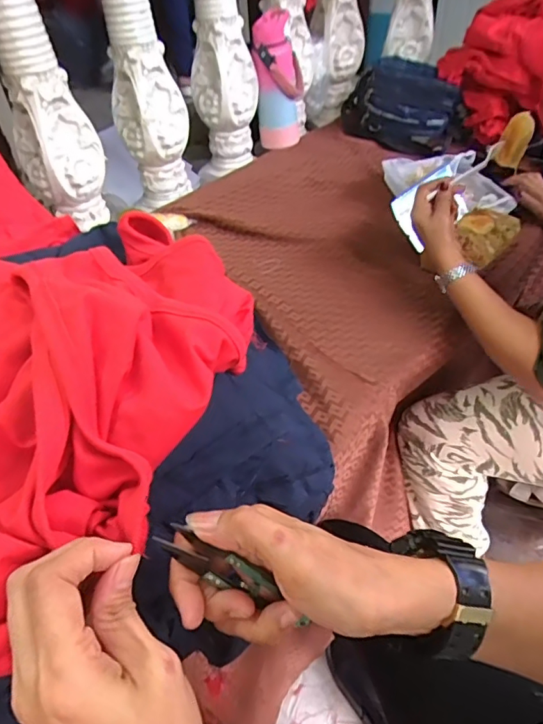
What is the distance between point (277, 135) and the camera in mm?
1164

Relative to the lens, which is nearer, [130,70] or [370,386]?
[370,386]

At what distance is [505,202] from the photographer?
909 millimetres

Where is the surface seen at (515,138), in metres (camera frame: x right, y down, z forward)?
(0.331, -0.303, 0.668)

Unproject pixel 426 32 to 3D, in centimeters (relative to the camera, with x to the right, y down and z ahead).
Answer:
(38.3, -81.2, 121.5)

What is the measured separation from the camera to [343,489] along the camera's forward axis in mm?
713

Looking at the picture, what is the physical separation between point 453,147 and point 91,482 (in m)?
1.124

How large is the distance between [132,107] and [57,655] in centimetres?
95.4

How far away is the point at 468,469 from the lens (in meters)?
0.815

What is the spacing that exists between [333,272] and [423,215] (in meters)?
0.197

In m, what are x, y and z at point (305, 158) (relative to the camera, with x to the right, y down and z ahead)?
(0.078, -0.465, 1.124)

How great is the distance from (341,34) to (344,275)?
738 millimetres

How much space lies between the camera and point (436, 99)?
1.077m

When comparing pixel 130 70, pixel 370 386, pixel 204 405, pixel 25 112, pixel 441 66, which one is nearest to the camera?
pixel 204 405

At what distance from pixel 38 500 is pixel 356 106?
4.147 feet

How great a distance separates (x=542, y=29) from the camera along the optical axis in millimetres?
1027

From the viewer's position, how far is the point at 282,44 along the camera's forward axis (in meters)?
1.025

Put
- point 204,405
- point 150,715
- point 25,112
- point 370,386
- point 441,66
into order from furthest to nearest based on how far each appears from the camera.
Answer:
point 441,66, point 25,112, point 370,386, point 204,405, point 150,715

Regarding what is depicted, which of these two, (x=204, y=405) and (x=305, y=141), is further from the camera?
(x=305, y=141)

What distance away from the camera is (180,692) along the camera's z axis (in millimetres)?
218

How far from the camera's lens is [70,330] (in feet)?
0.967

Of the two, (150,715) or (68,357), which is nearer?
(150,715)

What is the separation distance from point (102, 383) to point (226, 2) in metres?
0.976
